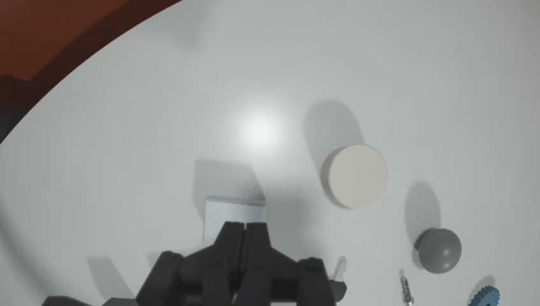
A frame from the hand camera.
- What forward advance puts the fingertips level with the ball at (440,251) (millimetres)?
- 37 mm.
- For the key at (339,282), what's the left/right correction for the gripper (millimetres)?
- 65 mm to the right.
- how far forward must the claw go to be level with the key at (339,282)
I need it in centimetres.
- 5.2 cm.
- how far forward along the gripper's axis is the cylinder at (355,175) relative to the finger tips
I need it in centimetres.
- 6.9 cm.
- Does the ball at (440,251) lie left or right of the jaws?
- Right.
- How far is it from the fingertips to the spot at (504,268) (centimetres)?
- 32.9 cm.
